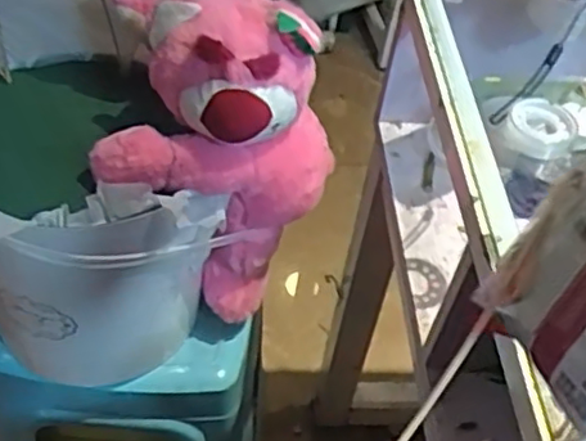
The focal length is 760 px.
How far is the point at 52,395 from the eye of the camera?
2.548 feet

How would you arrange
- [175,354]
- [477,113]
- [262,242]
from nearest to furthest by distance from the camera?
[477,113] < [262,242] < [175,354]

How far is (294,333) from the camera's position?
1.328m

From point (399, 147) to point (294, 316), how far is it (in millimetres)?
618

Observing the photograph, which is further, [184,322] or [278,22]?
[184,322]

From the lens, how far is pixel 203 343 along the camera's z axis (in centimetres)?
79.5

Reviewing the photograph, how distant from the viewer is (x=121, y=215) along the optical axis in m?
0.591

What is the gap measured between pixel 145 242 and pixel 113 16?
0.204m

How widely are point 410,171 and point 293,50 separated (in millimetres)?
225

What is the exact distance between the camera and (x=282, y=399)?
1.233 metres

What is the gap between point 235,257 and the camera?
71.8 cm

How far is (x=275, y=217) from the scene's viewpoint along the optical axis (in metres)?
0.689

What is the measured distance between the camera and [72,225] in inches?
22.95

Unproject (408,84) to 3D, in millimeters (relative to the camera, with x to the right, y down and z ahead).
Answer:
(117, -138, 769)

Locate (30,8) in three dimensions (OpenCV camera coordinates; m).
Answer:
(-0.250, -0.202, 0.715)

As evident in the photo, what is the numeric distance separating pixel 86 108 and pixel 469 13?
360 mm

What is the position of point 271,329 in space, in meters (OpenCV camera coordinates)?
(-0.037, 0.190, 1.313)

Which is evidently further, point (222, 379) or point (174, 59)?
point (222, 379)

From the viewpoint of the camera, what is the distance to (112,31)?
68.3 cm

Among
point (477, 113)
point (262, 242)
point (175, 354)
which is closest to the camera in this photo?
point (477, 113)

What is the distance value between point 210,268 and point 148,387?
0.457 feet

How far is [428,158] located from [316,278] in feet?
2.144
